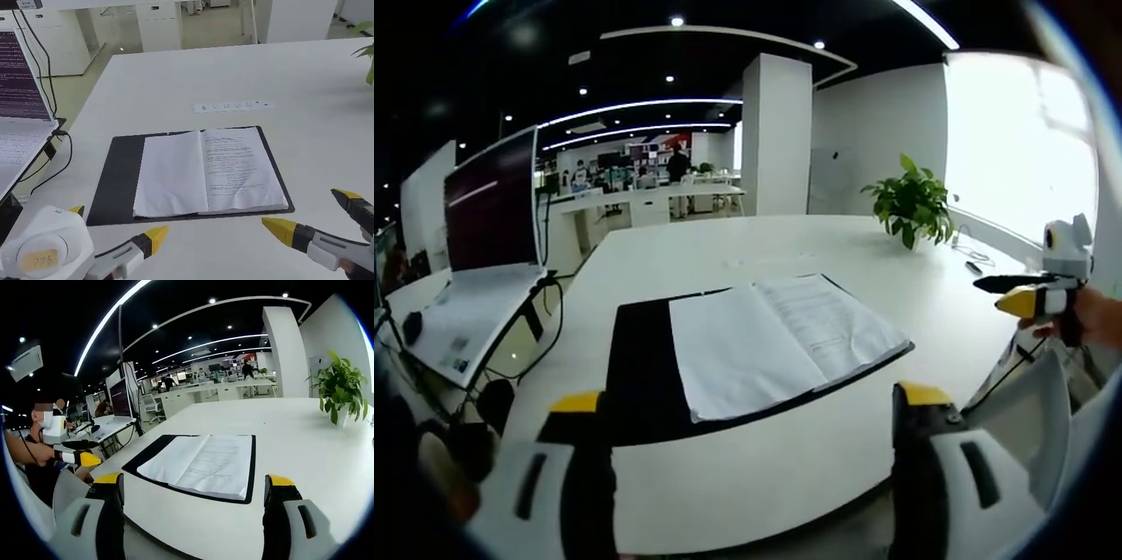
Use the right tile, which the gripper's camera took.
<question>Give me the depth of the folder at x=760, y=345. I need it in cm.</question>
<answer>37 cm.</answer>
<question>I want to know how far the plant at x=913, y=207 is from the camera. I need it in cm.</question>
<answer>75 cm.</answer>
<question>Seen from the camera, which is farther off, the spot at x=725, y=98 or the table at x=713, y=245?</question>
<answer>The spot at x=725, y=98.</answer>
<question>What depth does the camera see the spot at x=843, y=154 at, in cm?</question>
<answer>302 cm.</answer>
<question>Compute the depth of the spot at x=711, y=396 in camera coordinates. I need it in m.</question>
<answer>0.28 m.</answer>
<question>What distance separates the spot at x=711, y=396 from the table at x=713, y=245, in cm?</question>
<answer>60 cm.</answer>
